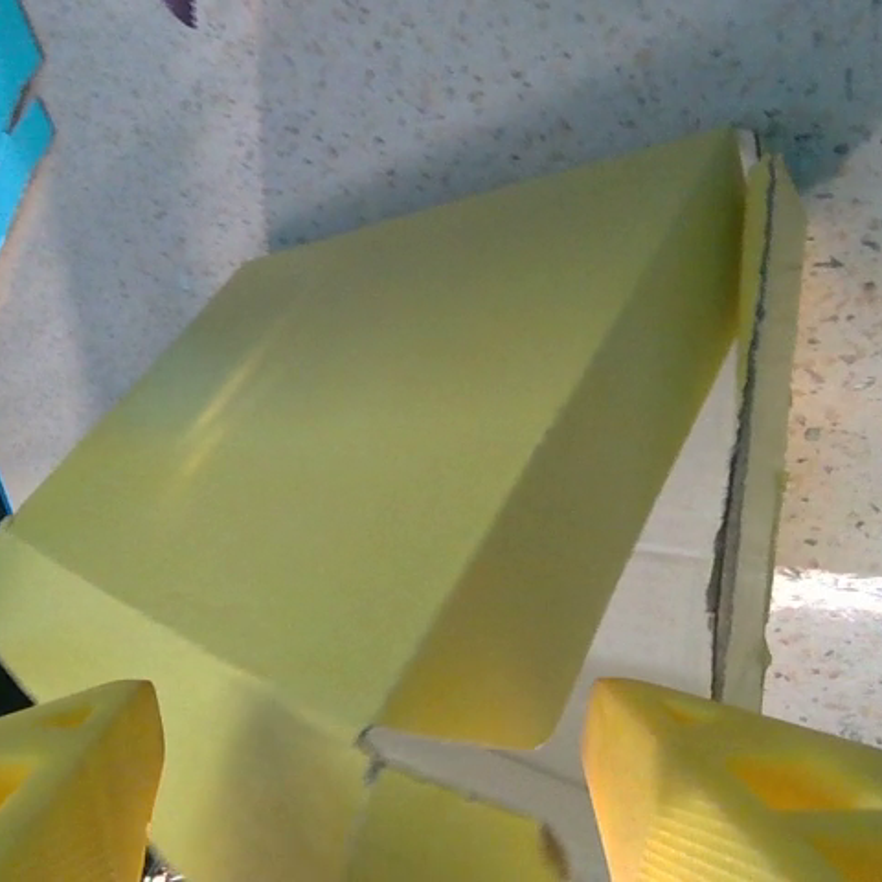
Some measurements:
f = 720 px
Input: How far away from the fingertips is the box seen at <351, 524>? Use millimetres. No need to be exact. Tell me briefly.
Output: The gap from the gripper tips to the box seen at <351, 524> is around 36 mm.
